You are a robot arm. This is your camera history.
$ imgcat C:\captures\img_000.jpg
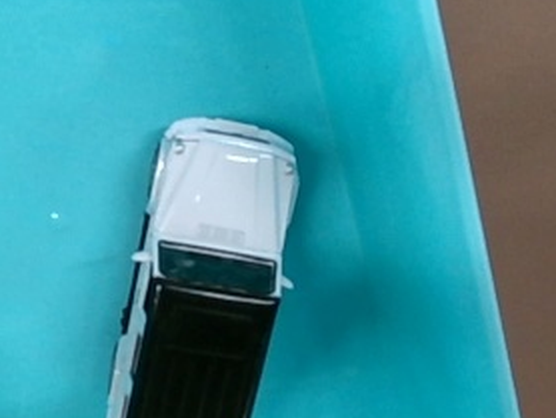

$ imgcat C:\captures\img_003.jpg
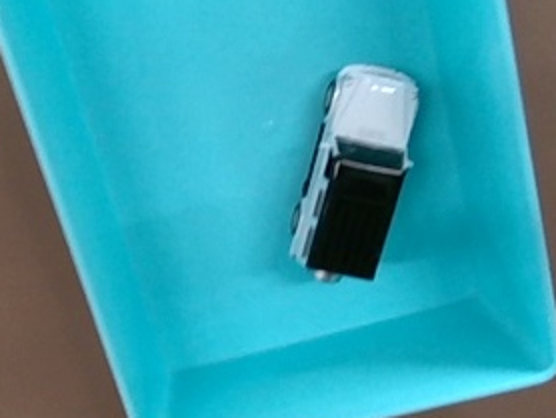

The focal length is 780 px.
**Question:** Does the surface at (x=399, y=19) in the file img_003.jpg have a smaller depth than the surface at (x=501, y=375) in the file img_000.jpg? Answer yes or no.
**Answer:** no

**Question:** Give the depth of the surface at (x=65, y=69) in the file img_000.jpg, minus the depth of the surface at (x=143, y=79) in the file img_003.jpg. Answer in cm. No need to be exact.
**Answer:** -20 cm

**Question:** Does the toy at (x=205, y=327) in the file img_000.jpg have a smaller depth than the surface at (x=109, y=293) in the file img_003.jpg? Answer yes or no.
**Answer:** yes

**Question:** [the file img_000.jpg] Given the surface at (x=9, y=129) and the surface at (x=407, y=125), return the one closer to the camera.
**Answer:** the surface at (x=407, y=125)

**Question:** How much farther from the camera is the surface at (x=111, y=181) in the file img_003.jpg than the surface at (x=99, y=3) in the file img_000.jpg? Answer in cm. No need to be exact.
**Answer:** 22 cm

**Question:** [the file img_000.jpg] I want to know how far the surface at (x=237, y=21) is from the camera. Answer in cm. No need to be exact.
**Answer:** about 29 cm

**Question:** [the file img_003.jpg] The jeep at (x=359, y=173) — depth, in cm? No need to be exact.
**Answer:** about 46 cm

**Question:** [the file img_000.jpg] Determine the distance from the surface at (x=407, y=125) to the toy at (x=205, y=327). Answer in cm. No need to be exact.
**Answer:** about 9 cm

